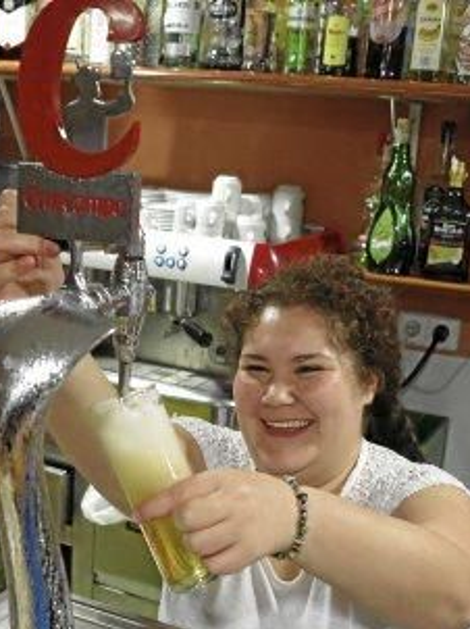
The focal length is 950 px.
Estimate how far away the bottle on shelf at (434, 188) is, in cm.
235.0
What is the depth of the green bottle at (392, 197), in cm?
239.8
